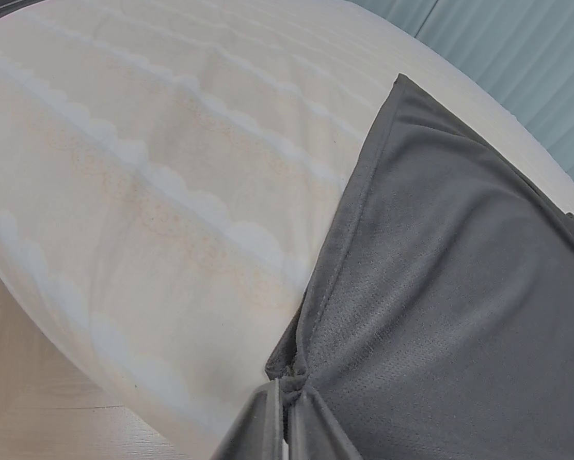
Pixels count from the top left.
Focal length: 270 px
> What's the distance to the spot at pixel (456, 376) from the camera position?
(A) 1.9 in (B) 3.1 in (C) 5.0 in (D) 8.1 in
C
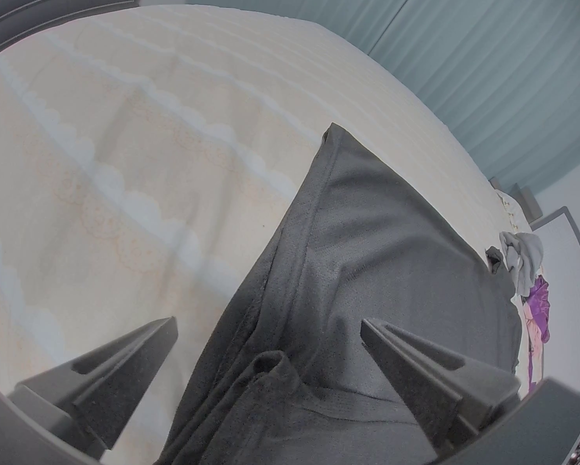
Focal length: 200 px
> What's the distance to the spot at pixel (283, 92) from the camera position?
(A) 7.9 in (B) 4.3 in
A
